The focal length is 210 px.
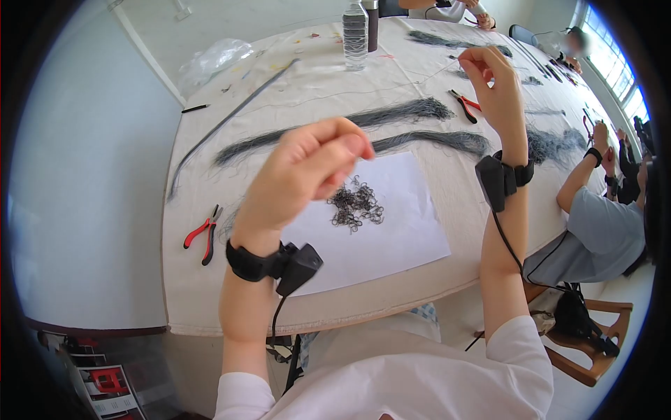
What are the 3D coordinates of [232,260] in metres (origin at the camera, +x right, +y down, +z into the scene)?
(-0.102, 0.049, 0.191)

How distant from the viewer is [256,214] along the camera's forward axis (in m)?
0.164

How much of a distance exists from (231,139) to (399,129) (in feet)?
1.232

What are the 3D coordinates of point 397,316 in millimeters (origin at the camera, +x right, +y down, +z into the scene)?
(139, 236, 422)

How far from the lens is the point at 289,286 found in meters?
0.228

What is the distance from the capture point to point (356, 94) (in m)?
0.447

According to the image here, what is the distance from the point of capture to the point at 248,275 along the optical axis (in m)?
0.193

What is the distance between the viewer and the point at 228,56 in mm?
498

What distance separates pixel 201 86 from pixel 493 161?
80.5 centimetres

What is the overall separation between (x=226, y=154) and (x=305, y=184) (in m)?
0.346

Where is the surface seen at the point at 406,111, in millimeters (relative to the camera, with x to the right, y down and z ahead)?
(159, -221, 418)

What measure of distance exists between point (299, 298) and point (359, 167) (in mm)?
252

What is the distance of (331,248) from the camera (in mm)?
342

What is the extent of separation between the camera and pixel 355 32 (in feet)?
1.238

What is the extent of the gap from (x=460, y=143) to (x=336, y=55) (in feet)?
1.433

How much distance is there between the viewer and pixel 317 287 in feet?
1.059

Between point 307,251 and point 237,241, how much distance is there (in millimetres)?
71

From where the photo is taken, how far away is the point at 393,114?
41.7 centimetres
